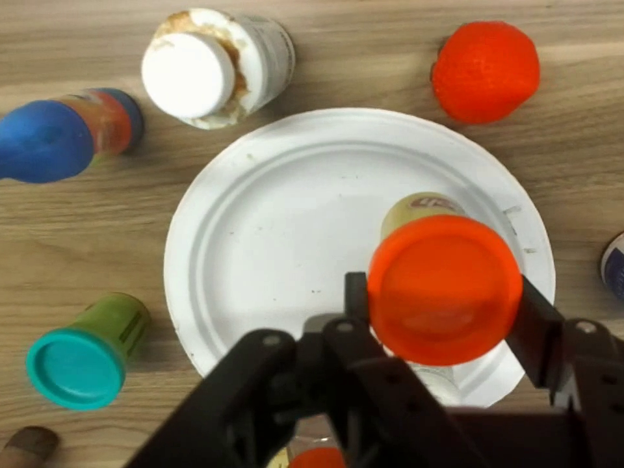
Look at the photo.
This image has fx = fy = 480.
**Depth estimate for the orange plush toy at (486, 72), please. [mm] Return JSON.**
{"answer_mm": 192}

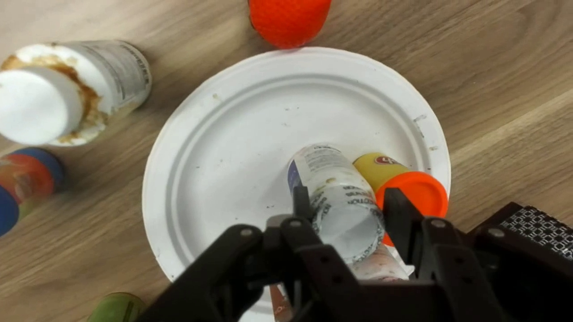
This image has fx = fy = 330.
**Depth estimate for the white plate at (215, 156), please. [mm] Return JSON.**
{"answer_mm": 227}

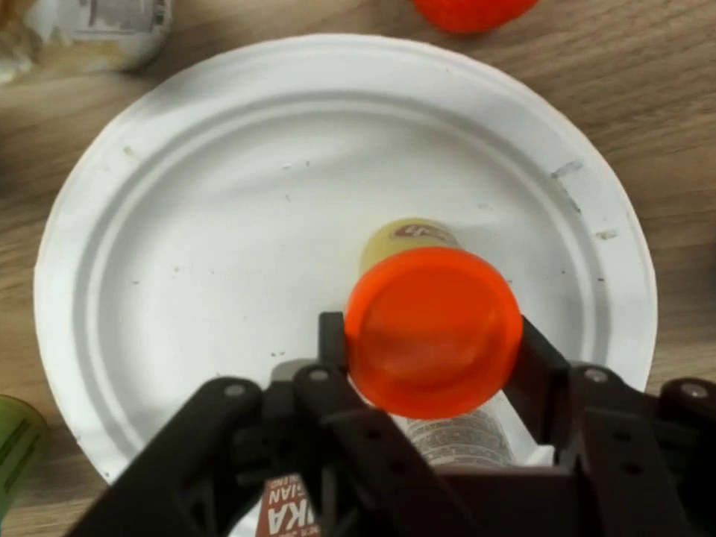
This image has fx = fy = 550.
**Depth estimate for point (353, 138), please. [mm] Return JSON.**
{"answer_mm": 180}

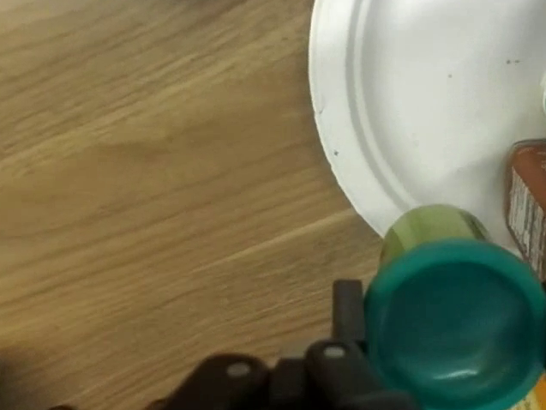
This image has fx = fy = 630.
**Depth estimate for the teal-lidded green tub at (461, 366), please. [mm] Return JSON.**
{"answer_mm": 163}

